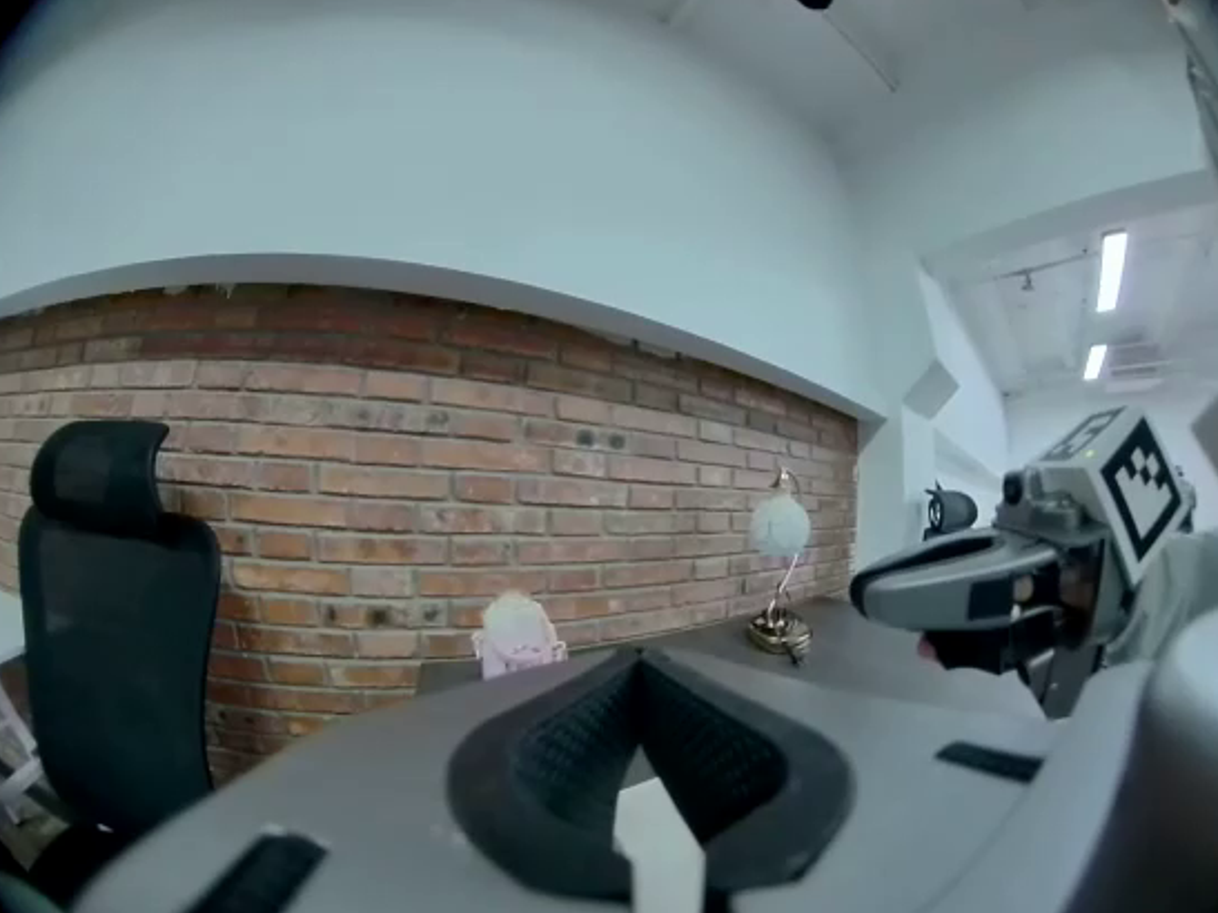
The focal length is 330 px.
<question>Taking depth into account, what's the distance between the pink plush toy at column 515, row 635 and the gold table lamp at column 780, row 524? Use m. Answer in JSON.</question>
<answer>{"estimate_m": 0.525}</answer>
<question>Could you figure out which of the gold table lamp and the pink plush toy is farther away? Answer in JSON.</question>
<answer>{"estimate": "gold table lamp"}</answer>
